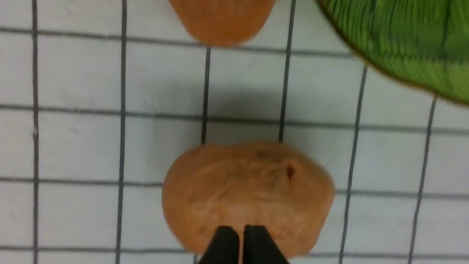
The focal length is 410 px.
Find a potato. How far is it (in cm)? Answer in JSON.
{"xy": [252, 184], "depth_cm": 19.3}
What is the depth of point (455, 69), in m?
0.25
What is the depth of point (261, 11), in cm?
20.0
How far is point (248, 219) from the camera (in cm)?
19.3
